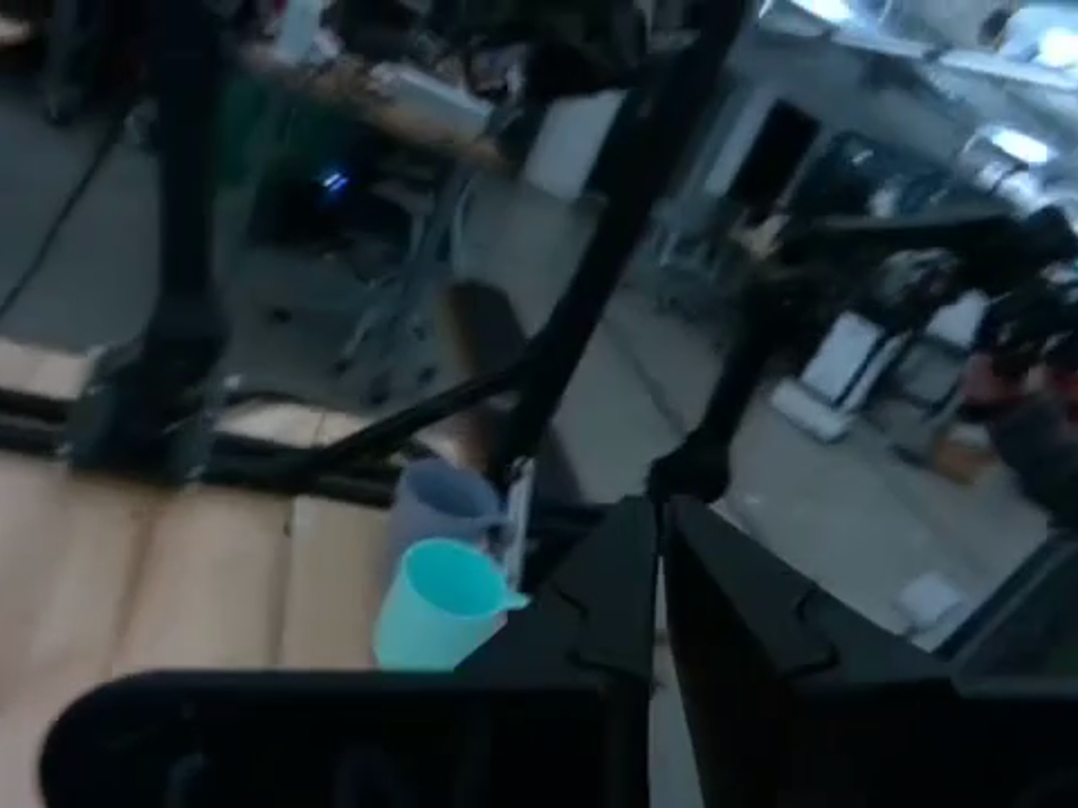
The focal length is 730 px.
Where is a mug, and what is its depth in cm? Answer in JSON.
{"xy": [450, 602], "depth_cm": 58.5}
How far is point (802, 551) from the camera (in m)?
3.440
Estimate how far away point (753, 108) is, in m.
5.090
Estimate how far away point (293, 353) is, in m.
2.923
